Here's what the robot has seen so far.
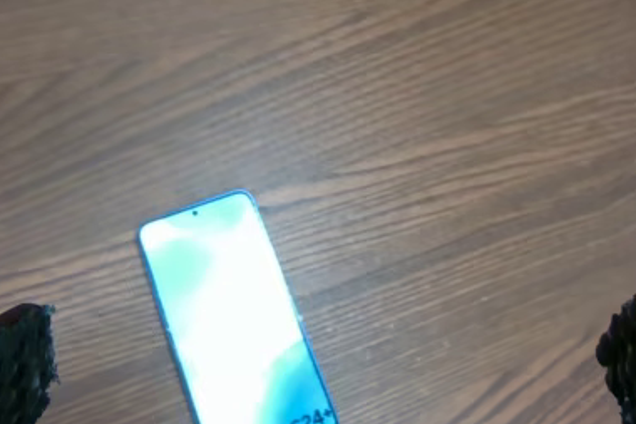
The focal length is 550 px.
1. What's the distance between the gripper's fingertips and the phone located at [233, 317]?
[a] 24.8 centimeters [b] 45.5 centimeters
[a]
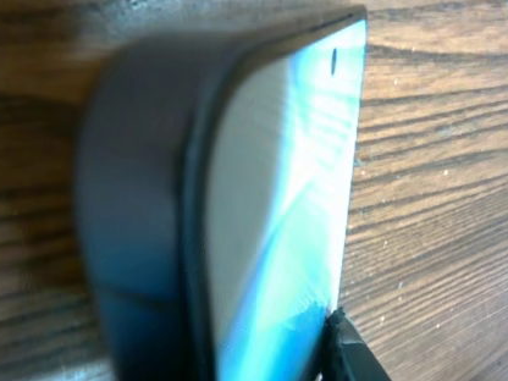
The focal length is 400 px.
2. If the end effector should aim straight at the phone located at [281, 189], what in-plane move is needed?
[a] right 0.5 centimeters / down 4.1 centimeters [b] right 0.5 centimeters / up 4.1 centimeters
[b]
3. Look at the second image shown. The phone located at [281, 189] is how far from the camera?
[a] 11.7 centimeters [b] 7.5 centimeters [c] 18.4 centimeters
[b]
